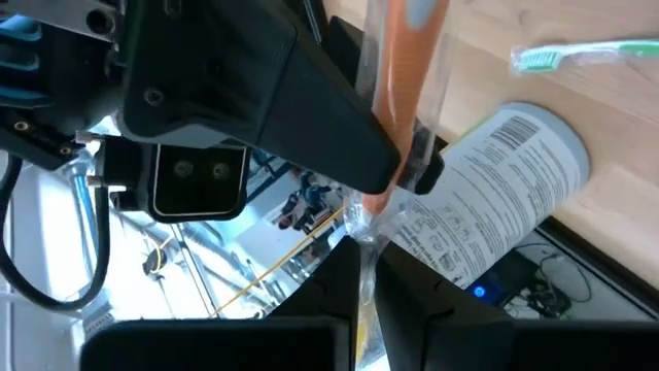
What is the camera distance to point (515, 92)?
295 millimetres

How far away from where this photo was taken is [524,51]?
0.261 metres

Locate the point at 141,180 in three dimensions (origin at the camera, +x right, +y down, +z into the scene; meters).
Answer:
(-0.081, -0.003, 0.141)

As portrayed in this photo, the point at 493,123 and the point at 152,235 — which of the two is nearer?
the point at 493,123

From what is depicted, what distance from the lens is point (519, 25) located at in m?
0.252

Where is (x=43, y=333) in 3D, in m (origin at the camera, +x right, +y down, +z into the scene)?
(-2.758, 1.382, 3.160)

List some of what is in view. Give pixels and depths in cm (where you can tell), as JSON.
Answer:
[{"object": "clear wrapper", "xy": [362, 218]}, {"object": "orange-handled toothbrush", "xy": [405, 71], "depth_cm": 8.4}]

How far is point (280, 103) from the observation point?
0.258 ft

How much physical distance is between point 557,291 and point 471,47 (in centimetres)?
229.6

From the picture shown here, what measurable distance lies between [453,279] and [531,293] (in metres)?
2.385

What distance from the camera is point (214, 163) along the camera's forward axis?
0.154 m

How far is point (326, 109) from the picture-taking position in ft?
0.250

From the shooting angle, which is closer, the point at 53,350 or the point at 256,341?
the point at 256,341

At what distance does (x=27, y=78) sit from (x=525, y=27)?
0.969 feet

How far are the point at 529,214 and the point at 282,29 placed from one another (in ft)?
0.843

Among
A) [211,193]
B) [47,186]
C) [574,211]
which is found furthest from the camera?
[47,186]

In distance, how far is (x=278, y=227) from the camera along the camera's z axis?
16.656 ft

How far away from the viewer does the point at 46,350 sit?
123.47 inches
